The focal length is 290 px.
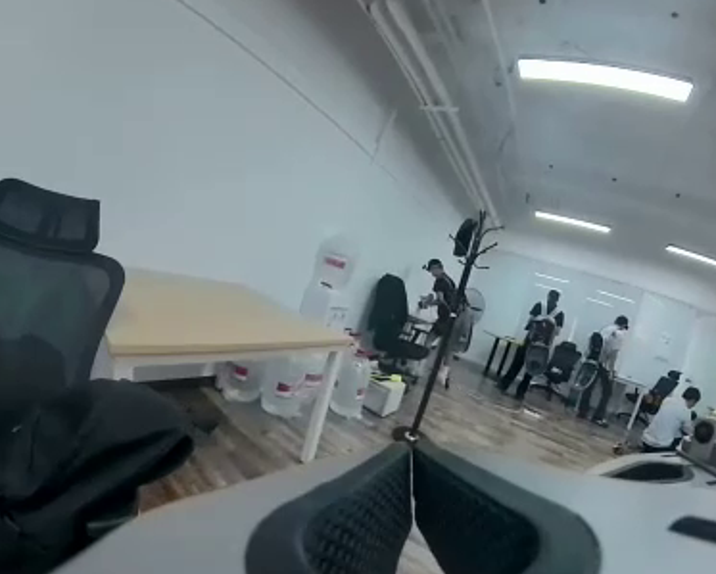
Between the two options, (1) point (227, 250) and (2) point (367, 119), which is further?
(2) point (367, 119)

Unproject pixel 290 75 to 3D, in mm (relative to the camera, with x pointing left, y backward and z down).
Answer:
(489, -1718, -1412)

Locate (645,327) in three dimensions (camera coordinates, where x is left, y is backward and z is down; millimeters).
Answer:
(-4956, -3556, 701)

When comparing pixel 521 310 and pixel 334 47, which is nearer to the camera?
pixel 334 47

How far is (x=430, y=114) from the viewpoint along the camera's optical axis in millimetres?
2508

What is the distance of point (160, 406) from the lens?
0.407 m

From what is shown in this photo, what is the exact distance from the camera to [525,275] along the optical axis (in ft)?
15.677

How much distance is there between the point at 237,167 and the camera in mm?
1688

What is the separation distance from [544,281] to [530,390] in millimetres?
1999

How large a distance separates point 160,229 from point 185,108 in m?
0.651

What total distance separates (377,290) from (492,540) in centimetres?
311.2

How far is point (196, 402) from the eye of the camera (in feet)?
5.574

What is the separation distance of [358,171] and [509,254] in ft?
12.363

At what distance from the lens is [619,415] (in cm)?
342.7

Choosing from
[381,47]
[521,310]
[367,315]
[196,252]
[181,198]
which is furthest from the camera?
[521,310]

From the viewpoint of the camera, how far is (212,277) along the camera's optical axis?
5.831 ft

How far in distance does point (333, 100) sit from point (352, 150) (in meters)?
0.460

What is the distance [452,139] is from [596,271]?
3.746m

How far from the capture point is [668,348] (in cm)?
327.4

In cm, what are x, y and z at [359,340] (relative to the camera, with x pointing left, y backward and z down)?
(-1.5, -319.5, 59.8)

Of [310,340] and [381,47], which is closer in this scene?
[310,340]

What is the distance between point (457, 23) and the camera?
212.6cm

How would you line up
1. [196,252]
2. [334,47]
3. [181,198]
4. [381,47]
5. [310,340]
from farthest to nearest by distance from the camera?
[381,47] → [334,47] → [196,252] → [181,198] → [310,340]
